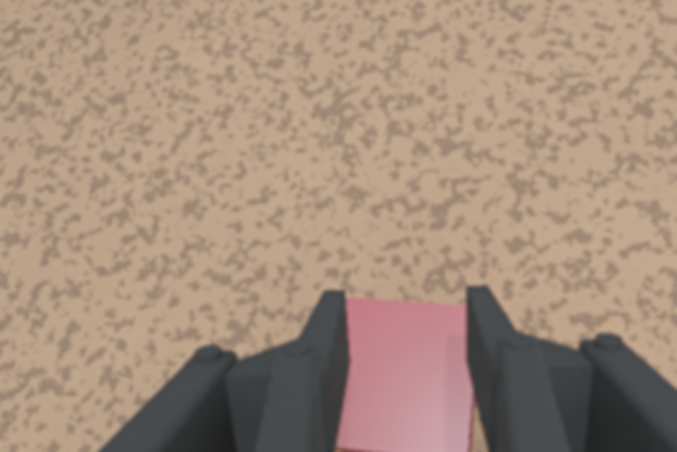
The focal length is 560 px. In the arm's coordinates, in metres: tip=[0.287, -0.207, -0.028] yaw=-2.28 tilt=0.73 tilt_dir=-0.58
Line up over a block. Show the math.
Block: at (407, 384)
Where the gripper would land if it went straight down: (420, 354)
Error right in the image ≈ -0.003 m
Error up in the image ≈ -0.008 m
Image right, in the arm's axes = (cos(yaw), sin(yaw)) = (cos(-2.28), sin(-2.28)) = (-0.651, -0.759)
Image up, in the arm's axes = (-sin(yaw), cos(yaw)) = (0.759, -0.651)
Move = error right · image right + error up · image up = -0.003 · (-0.651, -0.759) + (-0.008) · (0.759, -0.651) = (-0.004, 0.007) m
New position = tip + move = (0.287, -0.207) + (-0.004, 0.007) = (0.283, -0.200) m
Distance to move = √((-0.004)² + 0.007²) = 0.008 m
Lined up before moving (within 0.02 m)? 0.008 < 0.02, so yes
